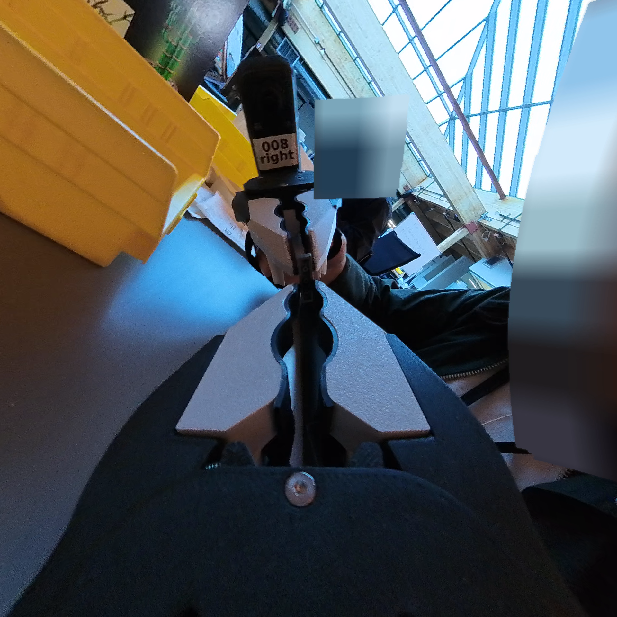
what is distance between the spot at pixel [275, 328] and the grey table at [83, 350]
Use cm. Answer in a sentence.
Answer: The actual distance between the spot at pixel [275, 328] and the grey table at [83, 350] is close to 13.0 centimeters.
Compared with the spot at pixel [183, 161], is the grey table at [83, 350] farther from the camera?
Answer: no
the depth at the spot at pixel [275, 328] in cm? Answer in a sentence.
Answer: The camera's distance to the spot at pixel [275, 328] comes out to 9.8 centimeters.
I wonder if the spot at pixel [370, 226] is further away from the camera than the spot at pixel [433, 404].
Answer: yes
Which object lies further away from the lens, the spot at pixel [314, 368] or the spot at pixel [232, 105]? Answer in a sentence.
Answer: Measured from the camera, the farther of the spot at pixel [314, 368] and the spot at pixel [232, 105] is the spot at pixel [232, 105].
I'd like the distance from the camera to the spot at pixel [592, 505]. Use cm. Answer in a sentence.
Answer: From the look of it, the spot at pixel [592, 505] is 21.1 centimeters from the camera.
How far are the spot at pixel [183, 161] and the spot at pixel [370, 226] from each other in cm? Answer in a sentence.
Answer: As the crow flies, the spot at pixel [183, 161] to the spot at pixel [370, 226] is 91.4 centimeters.
